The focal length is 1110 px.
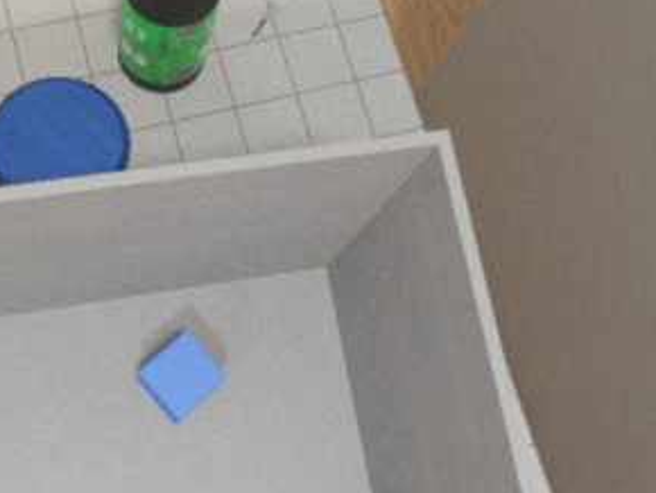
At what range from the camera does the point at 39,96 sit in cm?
49.8

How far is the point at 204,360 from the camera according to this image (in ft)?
1.881

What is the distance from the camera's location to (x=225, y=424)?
0.600 m

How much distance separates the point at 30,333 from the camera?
590mm

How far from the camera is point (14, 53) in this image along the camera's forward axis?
2.055ft

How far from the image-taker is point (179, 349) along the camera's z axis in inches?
22.52
